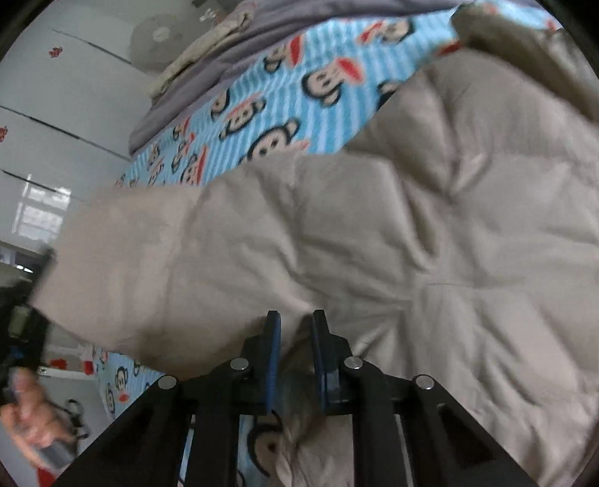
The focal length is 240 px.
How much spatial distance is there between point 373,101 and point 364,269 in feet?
0.43

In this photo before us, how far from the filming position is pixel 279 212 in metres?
0.15

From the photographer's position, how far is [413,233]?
116 mm

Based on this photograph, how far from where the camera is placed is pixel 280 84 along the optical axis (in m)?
0.22

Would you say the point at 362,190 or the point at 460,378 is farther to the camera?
the point at 362,190

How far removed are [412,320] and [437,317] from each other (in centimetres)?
1.4

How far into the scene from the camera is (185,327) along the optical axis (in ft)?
0.46

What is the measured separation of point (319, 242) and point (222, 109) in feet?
0.81

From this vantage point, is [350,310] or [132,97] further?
[132,97]

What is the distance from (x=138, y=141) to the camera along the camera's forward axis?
0.56 metres

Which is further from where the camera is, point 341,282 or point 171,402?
point 341,282

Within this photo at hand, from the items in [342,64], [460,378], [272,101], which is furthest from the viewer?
[272,101]

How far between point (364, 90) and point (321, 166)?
0.09m

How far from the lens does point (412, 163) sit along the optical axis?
0.13 meters

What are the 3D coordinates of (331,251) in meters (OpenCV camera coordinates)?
(0.018, 0.004, 0.133)

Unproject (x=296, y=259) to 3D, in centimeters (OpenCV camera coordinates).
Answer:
(-0.2, 1.0, 14.3)

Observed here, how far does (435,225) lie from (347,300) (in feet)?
0.21

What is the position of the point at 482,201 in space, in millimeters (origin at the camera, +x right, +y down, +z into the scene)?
(102, -25, 101)

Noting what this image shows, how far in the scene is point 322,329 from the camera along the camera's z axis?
9.8cm

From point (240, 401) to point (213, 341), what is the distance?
0.08m

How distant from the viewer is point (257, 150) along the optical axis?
0.20 m

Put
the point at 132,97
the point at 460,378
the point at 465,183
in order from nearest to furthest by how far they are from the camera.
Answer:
the point at 460,378 → the point at 465,183 → the point at 132,97

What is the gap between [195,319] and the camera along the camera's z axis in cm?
14.2
